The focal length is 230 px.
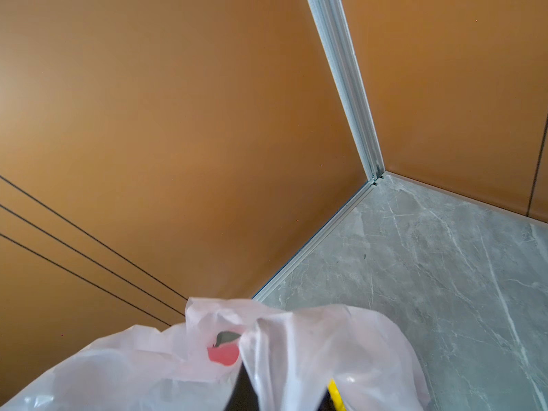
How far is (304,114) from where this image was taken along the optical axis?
544 millimetres

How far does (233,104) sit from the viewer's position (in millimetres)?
460

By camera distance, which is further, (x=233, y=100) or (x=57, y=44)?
(x=233, y=100)

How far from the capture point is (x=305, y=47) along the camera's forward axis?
0.486 metres

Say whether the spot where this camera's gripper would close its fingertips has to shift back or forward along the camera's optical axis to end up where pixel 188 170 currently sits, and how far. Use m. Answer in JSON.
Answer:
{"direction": "forward", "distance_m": 0.370}

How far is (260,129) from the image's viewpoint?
50.5 centimetres

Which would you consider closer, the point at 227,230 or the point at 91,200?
the point at 91,200

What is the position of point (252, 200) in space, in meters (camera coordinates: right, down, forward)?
(-0.053, -0.012, 0.560)

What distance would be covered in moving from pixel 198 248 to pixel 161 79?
1.085 ft

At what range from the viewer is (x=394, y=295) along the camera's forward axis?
46.0 centimetres

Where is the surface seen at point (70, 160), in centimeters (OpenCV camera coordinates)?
(-33.5, -6.8, 37.5)

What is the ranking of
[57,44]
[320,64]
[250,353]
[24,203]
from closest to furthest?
[250,353] < [57,44] < [24,203] < [320,64]

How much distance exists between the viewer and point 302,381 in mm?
68

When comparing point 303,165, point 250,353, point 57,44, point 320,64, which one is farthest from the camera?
point 303,165

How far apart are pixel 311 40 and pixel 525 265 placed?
1.813ft

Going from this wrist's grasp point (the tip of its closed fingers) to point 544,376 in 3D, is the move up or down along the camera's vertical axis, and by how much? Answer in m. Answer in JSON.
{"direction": "down", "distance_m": 0.162}

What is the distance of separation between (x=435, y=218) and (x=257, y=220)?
0.410 metres

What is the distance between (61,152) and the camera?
0.367 meters

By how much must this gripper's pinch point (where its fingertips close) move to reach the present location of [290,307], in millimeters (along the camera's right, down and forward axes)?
(40, 177, 460)

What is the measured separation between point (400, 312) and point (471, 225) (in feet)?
0.736

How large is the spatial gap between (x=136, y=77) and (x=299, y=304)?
0.535 meters

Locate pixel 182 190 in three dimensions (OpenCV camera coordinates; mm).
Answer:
(-190, -29, 476)

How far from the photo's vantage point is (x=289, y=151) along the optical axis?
0.559 m

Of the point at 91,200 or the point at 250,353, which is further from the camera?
the point at 91,200

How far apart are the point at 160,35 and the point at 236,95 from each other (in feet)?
0.491

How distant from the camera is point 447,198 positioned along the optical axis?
1.746 feet

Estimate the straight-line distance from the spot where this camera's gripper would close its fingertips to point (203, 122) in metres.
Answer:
0.426
